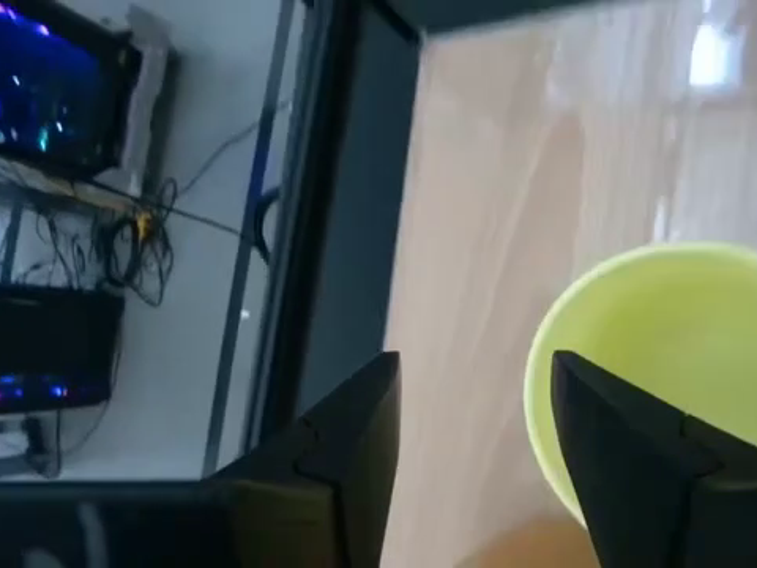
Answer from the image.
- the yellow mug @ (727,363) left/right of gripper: right
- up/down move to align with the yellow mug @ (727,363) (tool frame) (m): 0.046 down
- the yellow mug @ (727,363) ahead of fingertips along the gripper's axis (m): 0.092
